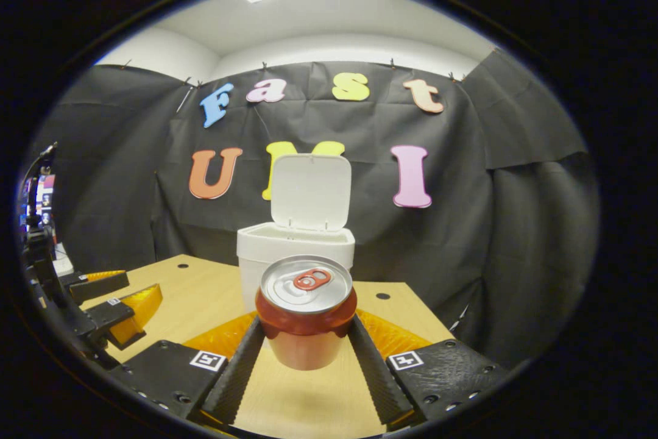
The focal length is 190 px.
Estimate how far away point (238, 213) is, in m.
0.852
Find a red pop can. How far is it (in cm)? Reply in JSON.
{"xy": [307, 297], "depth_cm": 10.5}
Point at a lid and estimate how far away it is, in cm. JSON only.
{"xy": [312, 175], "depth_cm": 44.8}
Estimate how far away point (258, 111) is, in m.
0.826
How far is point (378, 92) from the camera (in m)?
0.706
